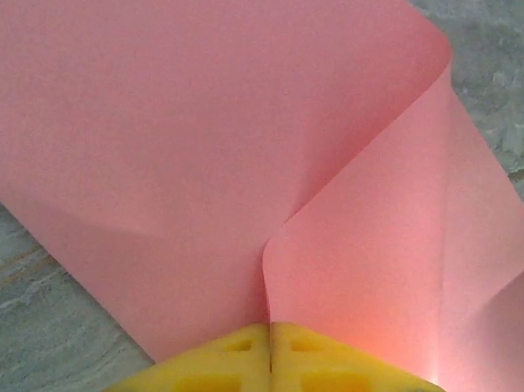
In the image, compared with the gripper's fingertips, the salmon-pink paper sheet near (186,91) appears higher.
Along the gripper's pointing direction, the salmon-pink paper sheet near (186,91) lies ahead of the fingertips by 2cm.
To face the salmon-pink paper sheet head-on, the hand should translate 2cm left and 5cm up.
